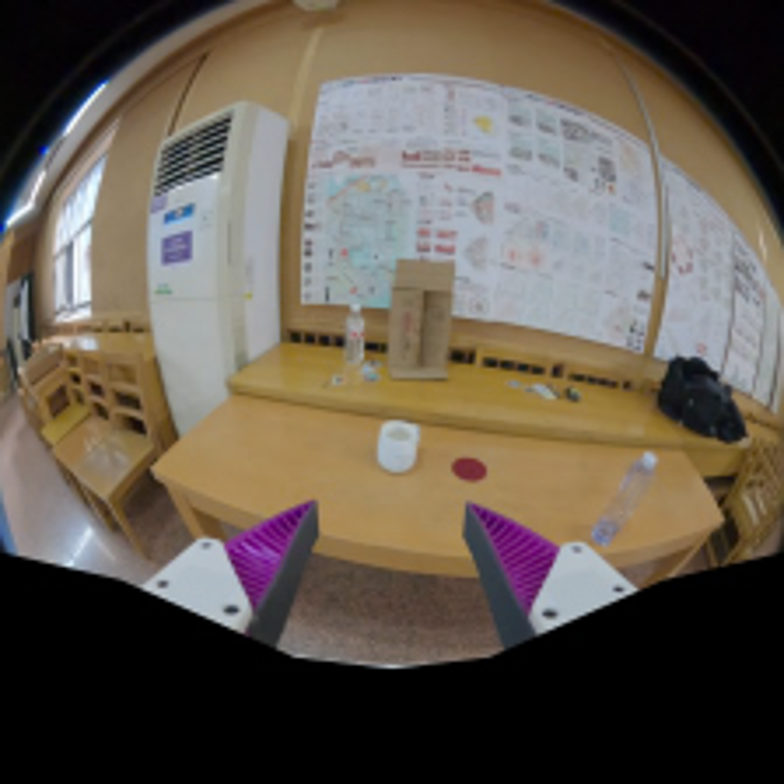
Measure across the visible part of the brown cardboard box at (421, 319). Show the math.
Actual span ≈ 22.2 cm
Opposite edges: (389, 317), (449, 322)
Span in pixels = √((449 - 389)² + (322 - 317)²) = 60 px
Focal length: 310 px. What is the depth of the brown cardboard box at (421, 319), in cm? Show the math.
Depth = focal length × actual span / span in pixels = 310 × 22.2 / 60 = 114.7 cm
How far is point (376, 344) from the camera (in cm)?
135.8
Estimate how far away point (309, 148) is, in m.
0.993
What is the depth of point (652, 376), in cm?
115.8
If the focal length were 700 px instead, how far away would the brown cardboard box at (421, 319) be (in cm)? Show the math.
Depth = focal length × actual span / span in pixels = 700 × 22.2 / 60 = 259.0 cm
